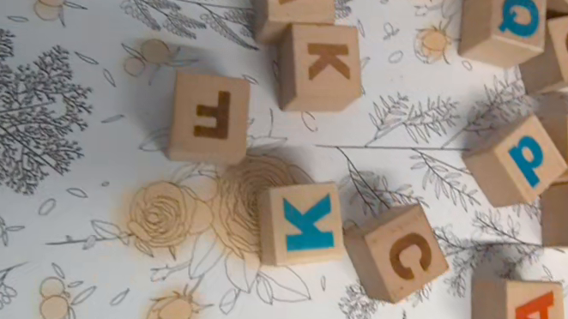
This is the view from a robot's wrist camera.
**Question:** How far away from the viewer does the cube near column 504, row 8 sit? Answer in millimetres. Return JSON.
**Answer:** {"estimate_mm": 274}

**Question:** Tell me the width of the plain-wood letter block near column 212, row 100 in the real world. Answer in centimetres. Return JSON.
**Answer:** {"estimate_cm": 2.9}

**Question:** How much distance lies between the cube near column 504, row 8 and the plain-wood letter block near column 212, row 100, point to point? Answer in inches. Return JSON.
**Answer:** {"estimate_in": 5.7}

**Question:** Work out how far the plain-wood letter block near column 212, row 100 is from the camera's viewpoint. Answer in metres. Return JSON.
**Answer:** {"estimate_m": 0.228}

